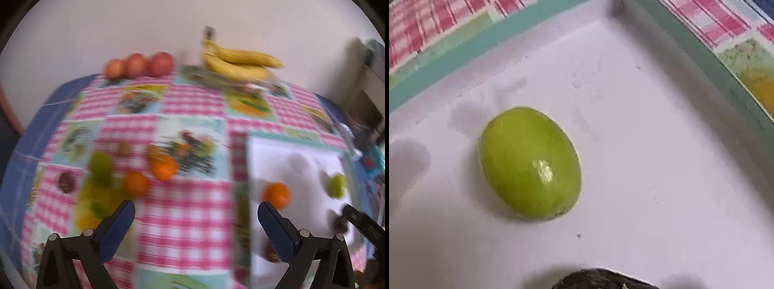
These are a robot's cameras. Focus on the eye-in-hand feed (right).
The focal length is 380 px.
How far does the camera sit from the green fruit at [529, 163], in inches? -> 5.7 inches or so.
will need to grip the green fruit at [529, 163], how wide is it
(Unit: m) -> About 0.037 meters, judging by the image.
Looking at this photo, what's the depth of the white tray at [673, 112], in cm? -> That's 18.1 centimeters.
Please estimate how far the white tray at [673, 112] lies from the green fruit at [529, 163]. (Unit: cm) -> I'd say 7.7 centimeters.
